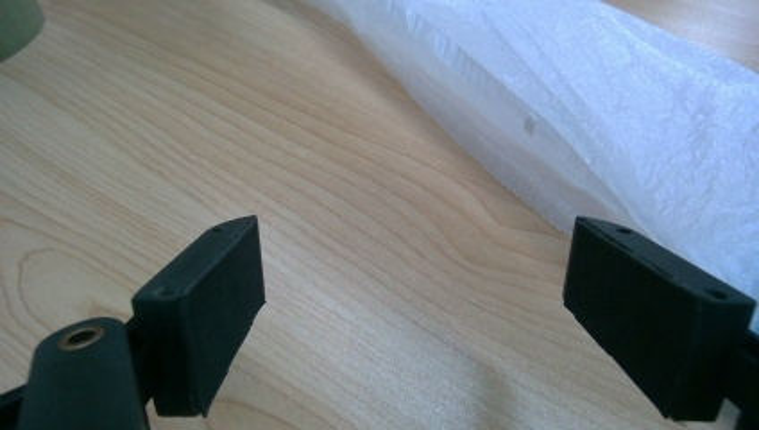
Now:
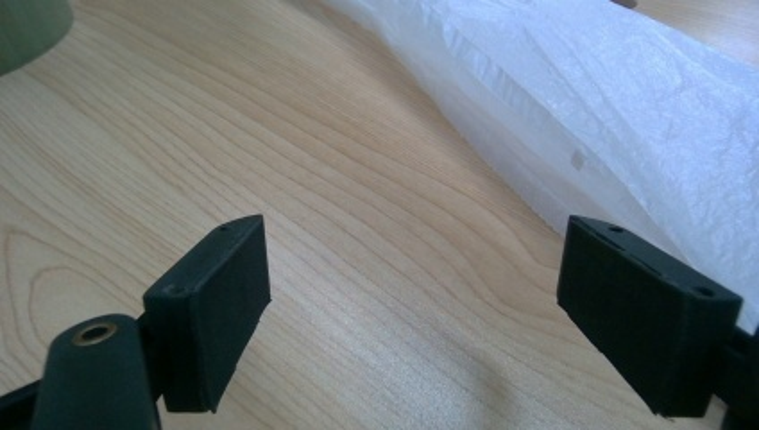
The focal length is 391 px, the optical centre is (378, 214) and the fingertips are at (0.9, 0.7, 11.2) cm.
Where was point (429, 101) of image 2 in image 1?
[395, 83]
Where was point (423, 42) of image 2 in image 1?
[388, 28]
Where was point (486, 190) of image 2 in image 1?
[451, 163]
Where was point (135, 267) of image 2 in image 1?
[120, 246]
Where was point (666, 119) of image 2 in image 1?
[617, 92]
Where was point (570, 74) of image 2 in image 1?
[526, 54]
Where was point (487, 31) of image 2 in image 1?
[446, 14]
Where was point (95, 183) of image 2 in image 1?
[76, 172]
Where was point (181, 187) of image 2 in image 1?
[162, 172]
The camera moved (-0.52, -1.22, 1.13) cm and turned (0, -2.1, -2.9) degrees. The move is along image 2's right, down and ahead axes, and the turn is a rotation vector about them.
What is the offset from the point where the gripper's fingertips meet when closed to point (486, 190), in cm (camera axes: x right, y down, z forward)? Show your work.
In image 1: (451, 163)
Lens distortion: small
With the camera's turn undone = (451, 163) rotated by (0, 2.1, 2.9) degrees = (468, 167)
Parallax in y = 167 − 190 = -23 px
Pixels from centre = 167 − 214 = -47 px
Depth = (focal length × move down − pixels from centre × move ahead) ÷ parallax = (391 × (-1.22) − (-47) × 1.13) ÷ (-23) = (-477.02 − (-53.11)) ÷ (-23) = -423.91 ÷ (-23) = 18.4 cm
Right of the camera = (x − centre x) × depth ÷ focal length = (486 − 378) × 18.4 ÷ 391 = 5.1 cm
Down from the camera = (y − centre y) × depth ÷ focal length = (190 − 214) × 18.4 ÷ 391 = -1.1 cm
From the fingertips = (right, down, depth) − fingertips = (5.1, -1.1, 18.4) − (0.9, 0.7, 11.2) = (4.2, -1.8, 7.2) cm
Would the fingertips close on that exact spot? no
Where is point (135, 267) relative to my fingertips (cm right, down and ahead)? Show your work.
In image 1: (120, 246)
Lens distortion: small
With the camera's turn undone = (120, 246) rotated by (0, 2.1, 2.9) degrees = (139, 233)
Parallax in y = 233 − 267 = -34 px
Pixels from centre = 233 − 214 = 19 px
Depth = (focal length × move down − pixels from centre × move ahead) ÷ parallax = (391 × (-1.22) − 19 × 1.13) ÷ (-34) = (-477.02 − 21.47) ÷ (-34) = -498.49 ÷ (-34) = 14.7 cm
Right of the camera = (x − centre x) × depth ÷ focal length = (135 − 378) × 14.7 ÷ 391 = -9.1 cm
Down from the camera = (y − centre y) × depth ÷ focal length = (267 − 214) × 14.7 ÷ 391 = 2.0 cm
From the fingertips = (right, down, depth) − fingertips = (-9.1, 2.0, 14.7) − (0.9, 0.7, 11.2) = (-10.0, 1.3, 3.5) cm
Would the fingertips close on that exact spot? no
